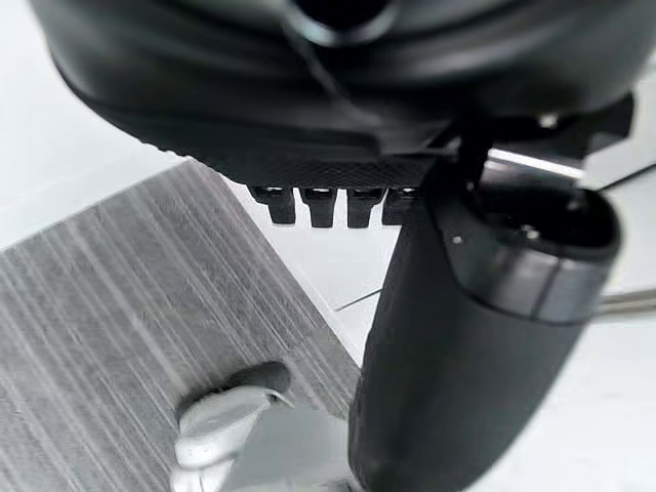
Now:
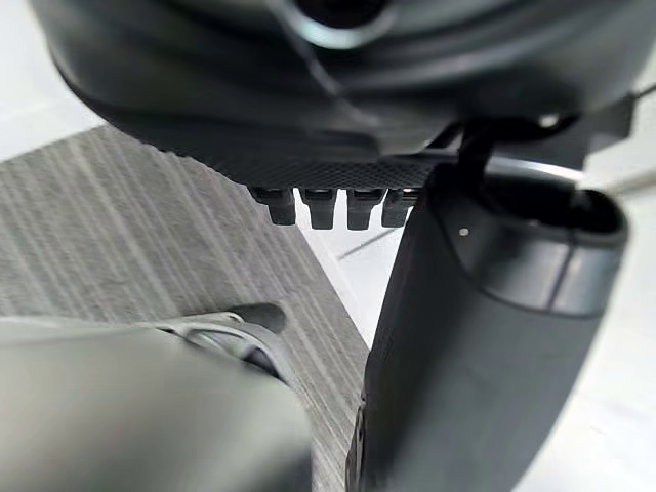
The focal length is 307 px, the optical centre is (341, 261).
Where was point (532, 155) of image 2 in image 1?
moved
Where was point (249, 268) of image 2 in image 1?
[249, 326]
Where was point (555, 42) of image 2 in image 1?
on the gripper
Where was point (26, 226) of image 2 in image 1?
[29, 311]
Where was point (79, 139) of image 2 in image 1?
[77, 220]
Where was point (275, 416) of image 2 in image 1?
out of view
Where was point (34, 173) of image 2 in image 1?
[34, 259]
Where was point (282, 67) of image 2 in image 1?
on the gripper
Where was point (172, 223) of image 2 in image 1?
[170, 292]
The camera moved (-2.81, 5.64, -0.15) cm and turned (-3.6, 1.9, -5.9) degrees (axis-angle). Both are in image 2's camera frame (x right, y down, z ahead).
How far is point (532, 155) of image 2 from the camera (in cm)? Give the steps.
In image 1: it moved, so can't triangulate
Depth ≈ 4.9 cm
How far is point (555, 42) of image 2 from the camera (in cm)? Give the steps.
In image 1: it moves with the camera, so can't triangulate
Depth ≈ 3.9 cm
